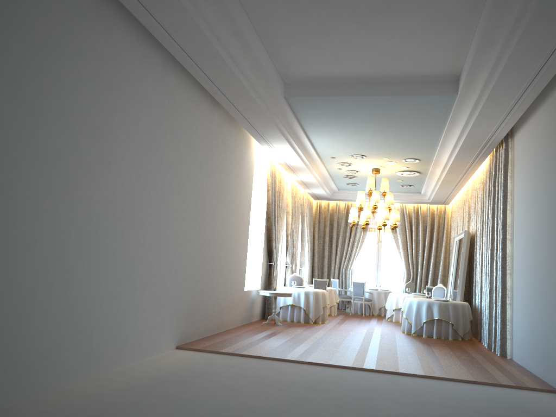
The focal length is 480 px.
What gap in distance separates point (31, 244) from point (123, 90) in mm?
2248

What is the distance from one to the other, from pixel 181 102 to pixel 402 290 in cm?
1258

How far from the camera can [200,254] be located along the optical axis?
829cm

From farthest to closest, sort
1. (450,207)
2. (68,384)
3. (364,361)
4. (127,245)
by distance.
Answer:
1. (450,207)
2. (364,361)
3. (127,245)
4. (68,384)

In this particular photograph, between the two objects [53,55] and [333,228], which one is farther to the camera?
[333,228]

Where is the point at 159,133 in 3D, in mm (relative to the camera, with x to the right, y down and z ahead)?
(-1644, -1042, 6671)

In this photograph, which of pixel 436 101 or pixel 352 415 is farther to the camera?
pixel 436 101

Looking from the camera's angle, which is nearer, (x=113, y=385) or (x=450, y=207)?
(x=113, y=385)

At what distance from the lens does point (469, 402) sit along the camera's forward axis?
5.45 meters

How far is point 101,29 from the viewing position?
5.29m

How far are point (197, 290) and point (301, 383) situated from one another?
301 cm

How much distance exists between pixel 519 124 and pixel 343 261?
10.1 meters

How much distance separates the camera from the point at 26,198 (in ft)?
14.1

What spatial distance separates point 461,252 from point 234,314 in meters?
6.53

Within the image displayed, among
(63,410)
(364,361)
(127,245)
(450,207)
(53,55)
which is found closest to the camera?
(63,410)

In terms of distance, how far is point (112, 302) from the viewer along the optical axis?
5.71m

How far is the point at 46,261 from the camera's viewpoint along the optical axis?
459 cm

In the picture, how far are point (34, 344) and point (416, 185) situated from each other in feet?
43.6

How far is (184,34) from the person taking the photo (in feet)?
19.3

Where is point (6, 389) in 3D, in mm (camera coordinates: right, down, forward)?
(-2347, 1562, 4167)

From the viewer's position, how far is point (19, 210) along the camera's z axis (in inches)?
167

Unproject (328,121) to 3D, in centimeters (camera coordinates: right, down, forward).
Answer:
(101, -175, 968)

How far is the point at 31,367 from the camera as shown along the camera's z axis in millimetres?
4452
